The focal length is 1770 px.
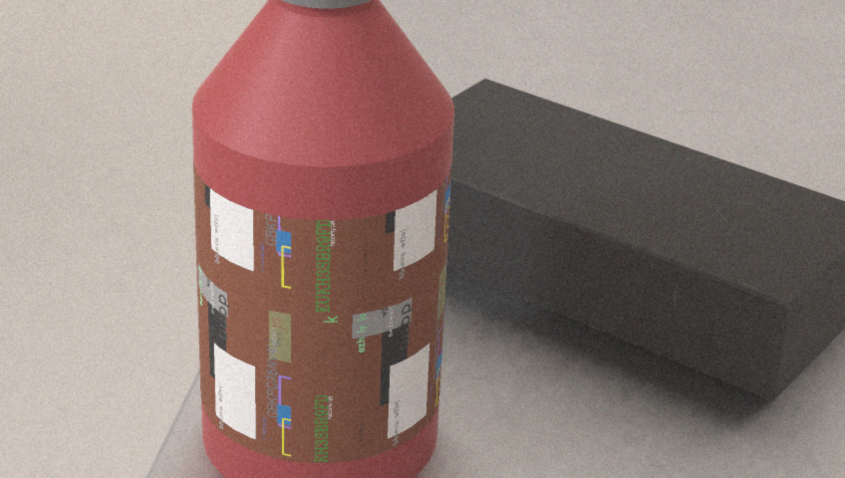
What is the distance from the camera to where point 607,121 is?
2.040 feet

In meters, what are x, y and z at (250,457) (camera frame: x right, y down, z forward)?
(-0.047, 0.060, 0.488)

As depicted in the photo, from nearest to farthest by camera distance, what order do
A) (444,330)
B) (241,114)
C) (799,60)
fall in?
(241,114) → (444,330) → (799,60)

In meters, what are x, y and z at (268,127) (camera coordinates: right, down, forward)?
(-0.038, -0.027, 0.438)

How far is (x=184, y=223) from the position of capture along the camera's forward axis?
2.06 meters

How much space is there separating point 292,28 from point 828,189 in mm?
288

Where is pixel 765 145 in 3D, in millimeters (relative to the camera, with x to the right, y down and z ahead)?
(133, -36, 688)

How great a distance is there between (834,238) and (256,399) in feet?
0.65

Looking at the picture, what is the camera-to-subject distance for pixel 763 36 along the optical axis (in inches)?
30.65

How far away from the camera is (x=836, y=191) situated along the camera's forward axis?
2.159 feet

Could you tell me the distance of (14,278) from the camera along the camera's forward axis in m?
1.94

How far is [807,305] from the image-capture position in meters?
0.54

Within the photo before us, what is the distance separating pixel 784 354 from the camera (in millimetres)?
533

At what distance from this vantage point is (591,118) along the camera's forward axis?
2.047 ft

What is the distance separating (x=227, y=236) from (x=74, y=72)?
1.99 meters

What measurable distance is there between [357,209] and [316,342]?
0.04 meters

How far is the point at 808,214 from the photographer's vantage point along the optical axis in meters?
0.57

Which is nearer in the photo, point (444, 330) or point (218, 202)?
point (218, 202)

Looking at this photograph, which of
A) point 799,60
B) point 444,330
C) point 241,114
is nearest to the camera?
point 241,114

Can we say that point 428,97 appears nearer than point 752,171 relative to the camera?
Yes

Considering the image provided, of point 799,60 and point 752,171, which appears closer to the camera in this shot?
point 752,171

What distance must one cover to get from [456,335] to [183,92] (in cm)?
183.1

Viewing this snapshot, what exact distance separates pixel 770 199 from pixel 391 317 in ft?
0.55
